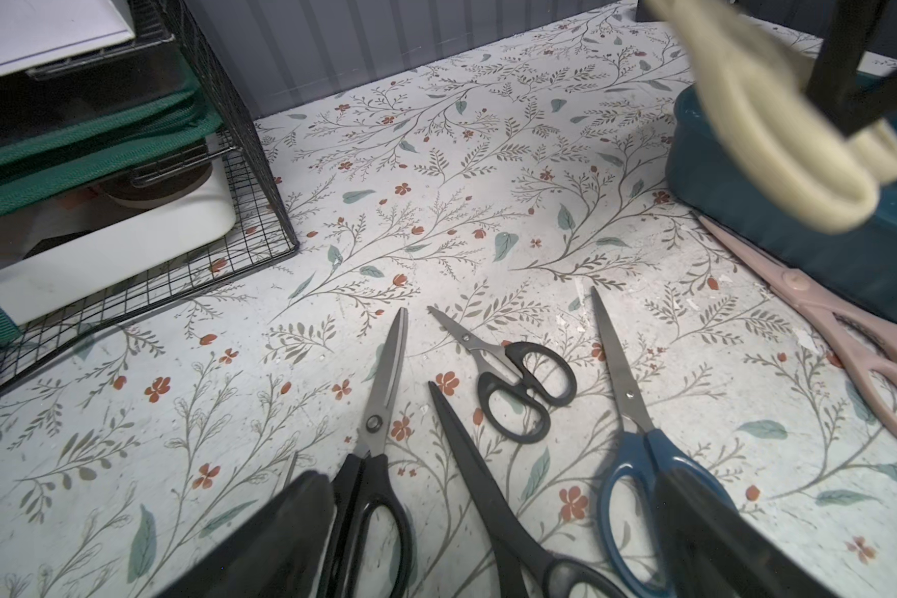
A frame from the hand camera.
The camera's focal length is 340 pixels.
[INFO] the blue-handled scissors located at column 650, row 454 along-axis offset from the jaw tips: 6.4 cm.
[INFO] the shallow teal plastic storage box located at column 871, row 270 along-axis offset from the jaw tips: 12.7 cm.
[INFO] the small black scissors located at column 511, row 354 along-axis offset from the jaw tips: 12.3 cm.
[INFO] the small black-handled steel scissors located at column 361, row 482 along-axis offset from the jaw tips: 5.9 cm.
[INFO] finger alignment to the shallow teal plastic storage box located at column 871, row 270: Right: 23.1 cm, up: 0.6 cm.
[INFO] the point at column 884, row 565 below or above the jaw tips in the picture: Below.
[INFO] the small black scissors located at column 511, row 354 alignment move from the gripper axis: Right: 1.5 cm, down: 5.0 cm.
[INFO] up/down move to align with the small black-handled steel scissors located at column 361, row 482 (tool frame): Down: 8.2 cm.
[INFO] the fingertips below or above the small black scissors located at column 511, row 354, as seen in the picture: Below.
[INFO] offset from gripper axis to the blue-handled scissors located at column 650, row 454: Right: 8.6 cm, down: 6.7 cm.
